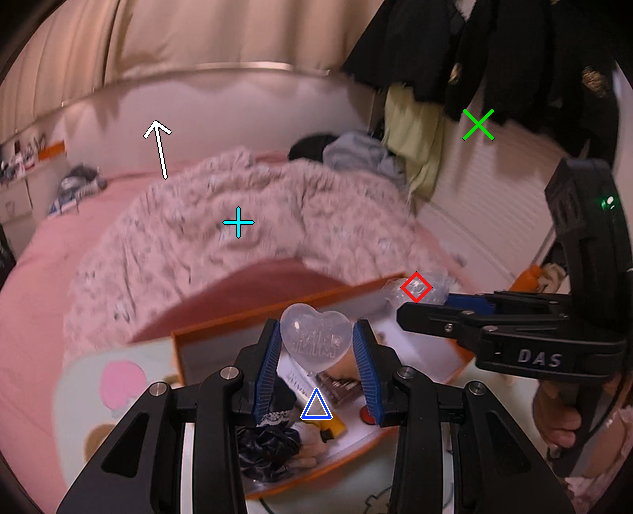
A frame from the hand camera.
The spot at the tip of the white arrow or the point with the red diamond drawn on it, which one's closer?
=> The point with the red diamond drawn on it
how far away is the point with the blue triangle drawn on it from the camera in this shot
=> About 0.186 metres
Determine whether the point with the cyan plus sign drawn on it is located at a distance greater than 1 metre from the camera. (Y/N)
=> N
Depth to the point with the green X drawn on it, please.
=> About 0.633 metres
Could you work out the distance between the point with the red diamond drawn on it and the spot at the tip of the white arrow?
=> About 1.389 metres
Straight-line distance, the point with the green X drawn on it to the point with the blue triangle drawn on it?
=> About 0.987 metres
